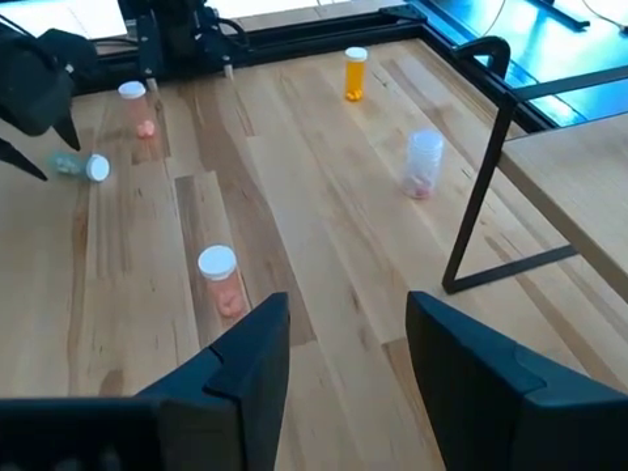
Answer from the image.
Suppose a leash fixed at the camera lets a toy go as far as the pink bottle located at (132, 90) at most. Could the toy get to the white cap located at (217, 259)?
(A) yes (B) no
(A)
Which way should a wrist camera swing, right or left, to re-center its view from the pink bottle located at (132, 90) to the orange medicine bottle located at (356, 52)?
(A) right (B) left
(A)
Where should a robot be, left or right of the white cap located at (217, 259), to pull it away from the side edge of the picture it's nearest?
(A) right (B) left
(A)
At a constant speed, which of the white cap located at (217, 259) or the orange medicine bottle located at (356, 52) would the camera reach sooner if heading straight for it?
(A) the orange medicine bottle (B) the white cap
(B)
Viewing this image upside down (turned, not mirrored), which side of the pink bottle located at (132, 90) is the orange medicine bottle located at (356, 52) on, left or right?
(A) right (B) left
(B)
If pixel rows were numbered from the bottom of the photo upward, which of the white cap located at (217, 259) or the pink bottle located at (132, 90) would sit on a lower-numbered row?
(A) the white cap (B) the pink bottle
(A)
